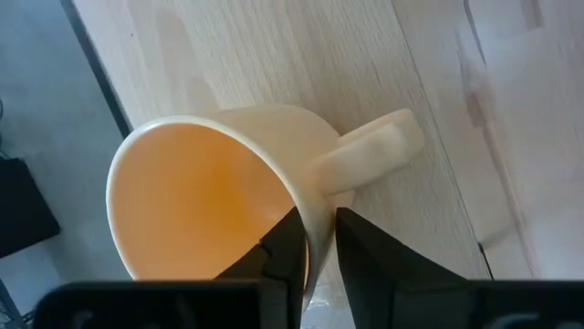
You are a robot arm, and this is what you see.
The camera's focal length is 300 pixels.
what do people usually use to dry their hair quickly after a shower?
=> a hair dryer
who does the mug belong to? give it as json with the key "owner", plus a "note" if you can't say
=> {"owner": null, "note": "can't tell from the photo who owns the mug"}
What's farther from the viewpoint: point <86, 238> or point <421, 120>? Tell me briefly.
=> Point <86, 238> is further.
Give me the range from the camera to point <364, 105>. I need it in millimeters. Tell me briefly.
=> Depth: 156 mm.
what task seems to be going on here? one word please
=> grasping
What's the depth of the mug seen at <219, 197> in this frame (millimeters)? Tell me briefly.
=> About 157 mm.
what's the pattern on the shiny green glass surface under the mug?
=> it's not green glass, it's pale wood
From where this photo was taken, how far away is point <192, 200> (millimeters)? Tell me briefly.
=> It's about 146 mm away.
